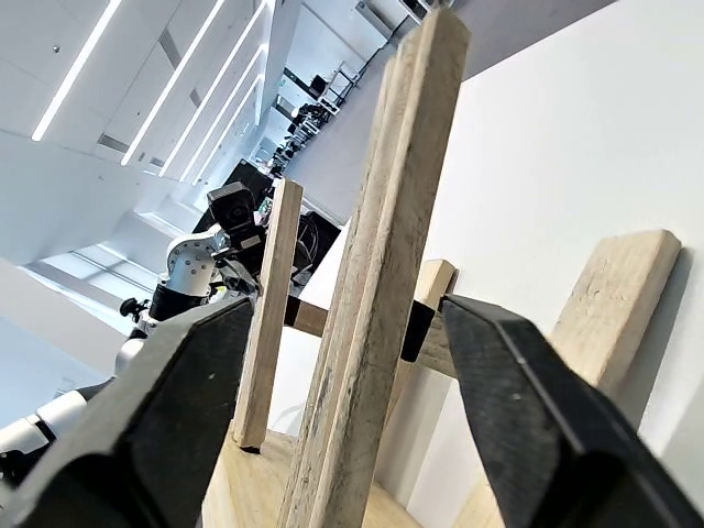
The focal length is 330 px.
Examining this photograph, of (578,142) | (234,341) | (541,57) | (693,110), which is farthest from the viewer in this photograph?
(541,57)

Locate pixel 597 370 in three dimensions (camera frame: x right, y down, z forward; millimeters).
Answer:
(127, 44, 171)

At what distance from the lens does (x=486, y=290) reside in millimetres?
295

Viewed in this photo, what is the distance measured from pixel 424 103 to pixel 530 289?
0.673 ft

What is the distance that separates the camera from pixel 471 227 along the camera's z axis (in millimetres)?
366

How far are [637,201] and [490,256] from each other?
114 millimetres

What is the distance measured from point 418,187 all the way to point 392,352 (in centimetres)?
4.9

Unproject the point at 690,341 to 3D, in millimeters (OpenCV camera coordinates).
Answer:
(172, 29, 166)

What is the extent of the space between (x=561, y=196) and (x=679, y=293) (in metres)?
0.129

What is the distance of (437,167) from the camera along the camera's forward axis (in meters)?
0.100

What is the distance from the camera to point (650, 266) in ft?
0.578

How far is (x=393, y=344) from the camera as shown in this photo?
0.094 metres

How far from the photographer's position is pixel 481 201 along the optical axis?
1.231 feet

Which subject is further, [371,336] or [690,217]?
[690,217]

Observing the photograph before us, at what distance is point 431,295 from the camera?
331 millimetres

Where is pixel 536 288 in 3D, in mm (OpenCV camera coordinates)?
(141, 3, 252)

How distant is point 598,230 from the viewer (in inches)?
9.32

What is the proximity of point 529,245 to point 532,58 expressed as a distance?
0.323m

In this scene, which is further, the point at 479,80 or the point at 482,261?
the point at 479,80

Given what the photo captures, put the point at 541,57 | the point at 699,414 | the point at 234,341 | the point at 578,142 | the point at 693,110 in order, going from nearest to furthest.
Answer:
the point at 234,341 → the point at 699,414 → the point at 693,110 → the point at 578,142 → the point at 541,57

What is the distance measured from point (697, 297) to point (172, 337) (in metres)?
0.241

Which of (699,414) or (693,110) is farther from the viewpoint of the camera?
(693,110)

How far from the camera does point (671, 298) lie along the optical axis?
7.16 inches
